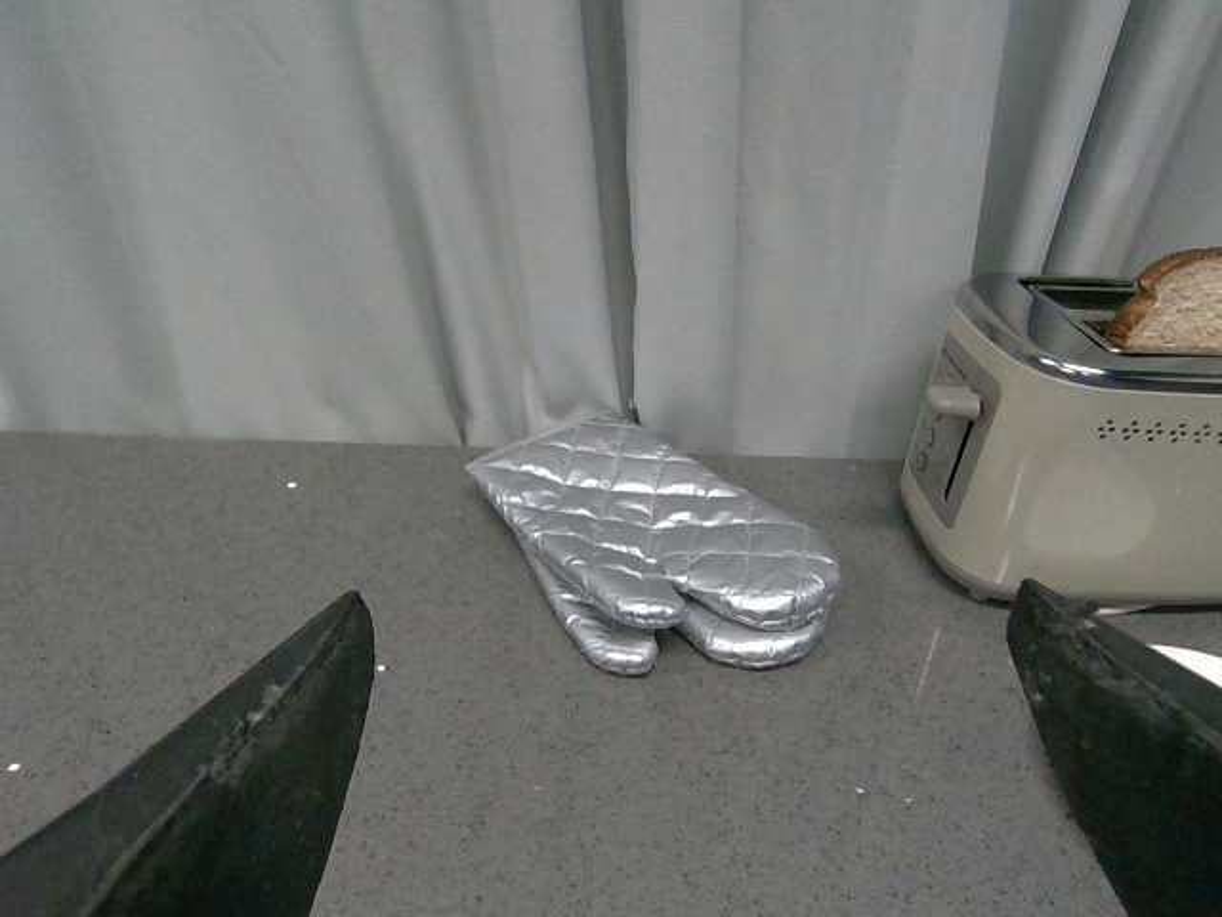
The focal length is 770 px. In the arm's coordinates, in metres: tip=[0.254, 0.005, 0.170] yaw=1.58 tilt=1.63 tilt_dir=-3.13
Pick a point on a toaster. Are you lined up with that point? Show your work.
Toaster: pixel (1062, 463)
Going straight down, the gripper lands: below the image
Error right in the image ≈ 0.264 m
Error up in the image ≈ 0.323 m
Image right, in the arm's axes = (cos(yaw), sin(yaw)) = (cos(1.58), sin(1.58)) = (-0.009, 1.000)
Image up, in the arm's axes = (-sin(yaw), cos(yaw)) = (-1.000, -0.009)
Move = error right * image right + error up * image up = 0.264 * (-0.009, 1.000) + 0.323 * (-1.000, -0.009) = (-0.325, 0.261) m
Target = tip + move = (0.254, 0.005) + (-0.325, 0.261) = (-0.071, 0.266) m
Distance to move = sqrt((-0.325)^2 + 0.261^2) = 0.417 m
Lined up (within 0.02 m)? 0.417 >= 0.02, so no
